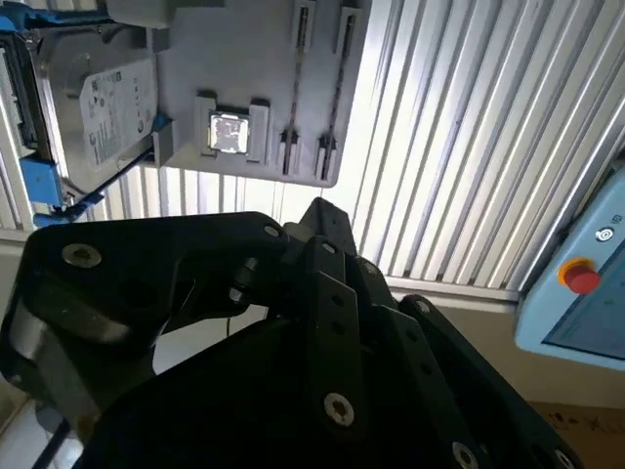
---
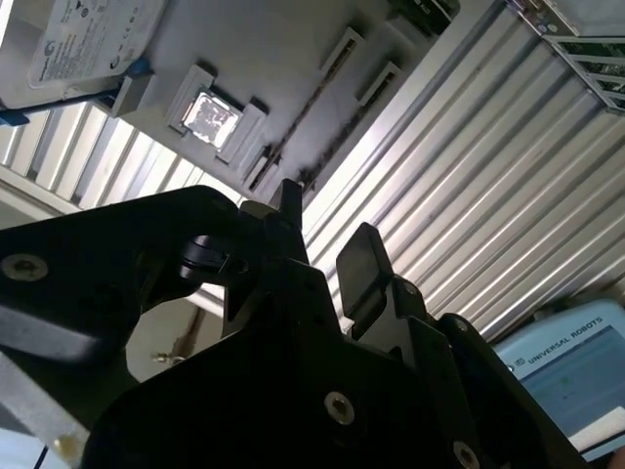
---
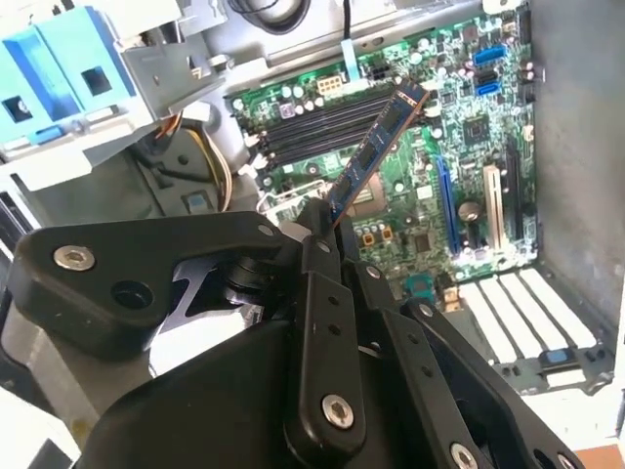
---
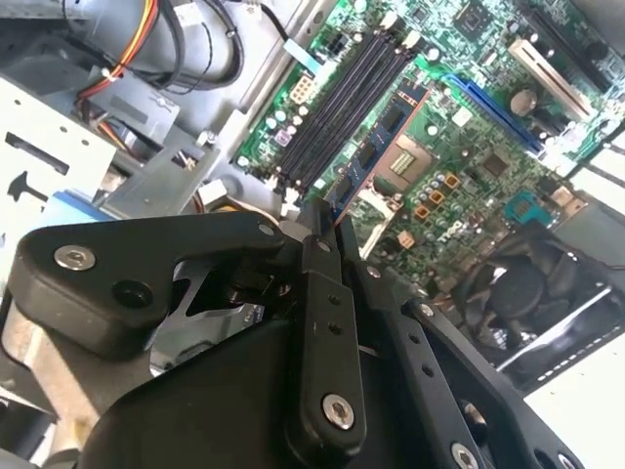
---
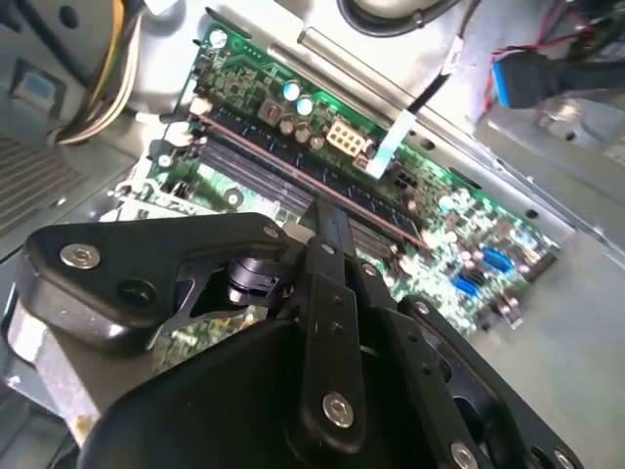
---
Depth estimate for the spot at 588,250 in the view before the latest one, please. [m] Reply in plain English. It's roughly 0.278 m from the lens.
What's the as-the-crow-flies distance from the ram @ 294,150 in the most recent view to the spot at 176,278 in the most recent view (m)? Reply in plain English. 0.135 m
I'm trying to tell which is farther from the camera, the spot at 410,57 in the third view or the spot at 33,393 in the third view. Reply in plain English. The spot at 410,57 in the third view is farther.
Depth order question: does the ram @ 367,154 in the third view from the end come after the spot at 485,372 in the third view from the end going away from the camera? yes
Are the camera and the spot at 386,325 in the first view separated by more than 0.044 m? yes
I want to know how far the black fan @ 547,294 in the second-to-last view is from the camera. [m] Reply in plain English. It's about 0.256 m away.
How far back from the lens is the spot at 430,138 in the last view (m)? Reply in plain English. That's 0.220 m.
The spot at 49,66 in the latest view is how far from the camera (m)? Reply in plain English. Estimated at 0.205 m.
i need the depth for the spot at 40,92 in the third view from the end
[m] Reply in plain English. It's 0.179 m away.
